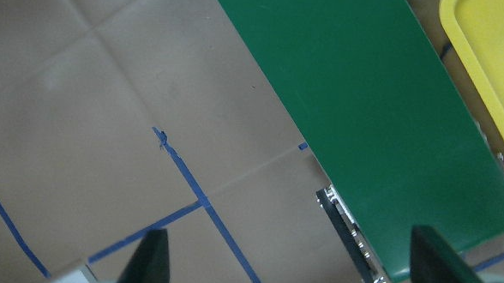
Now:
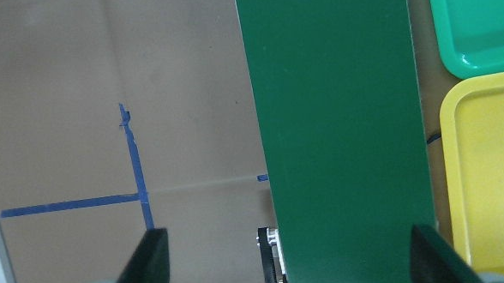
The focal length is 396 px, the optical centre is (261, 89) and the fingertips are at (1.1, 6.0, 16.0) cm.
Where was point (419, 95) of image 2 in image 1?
[414, 15]
